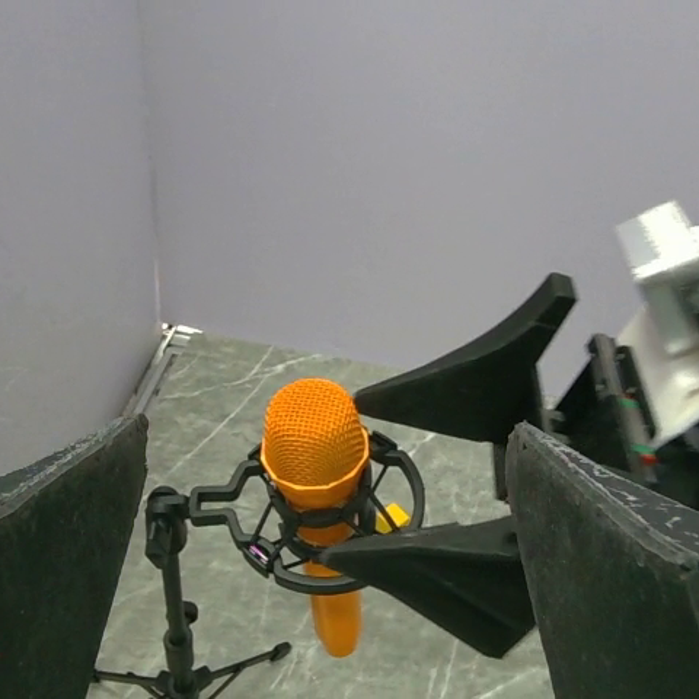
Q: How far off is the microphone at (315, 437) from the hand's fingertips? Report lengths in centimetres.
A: 13 centimetres
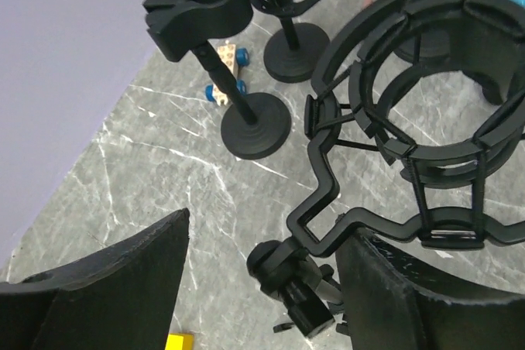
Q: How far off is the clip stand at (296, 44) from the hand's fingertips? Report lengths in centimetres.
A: 43 centimetres
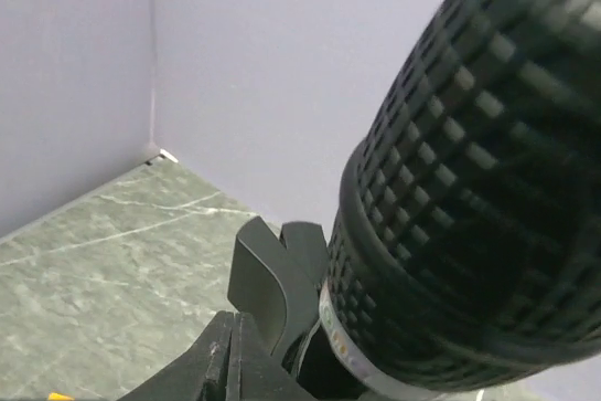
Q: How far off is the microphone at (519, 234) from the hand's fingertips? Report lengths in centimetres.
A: 9 centimetres
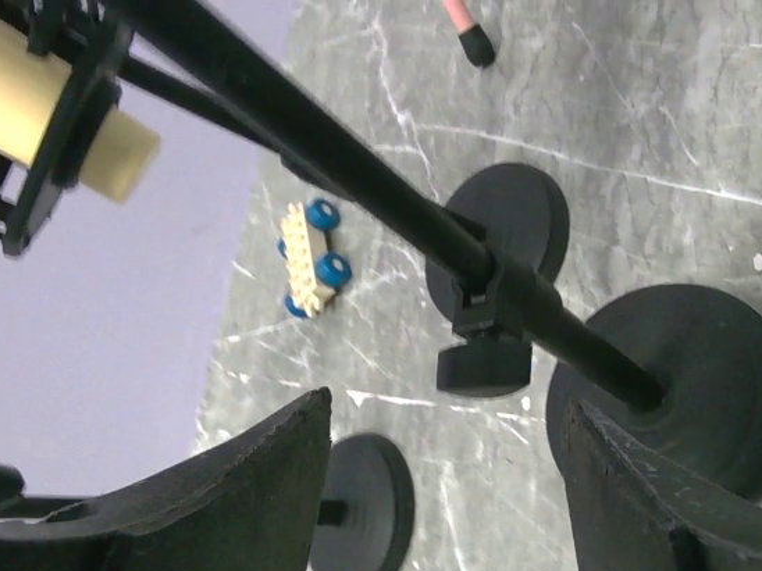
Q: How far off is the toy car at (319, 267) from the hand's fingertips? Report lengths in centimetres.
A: 37 centimetres
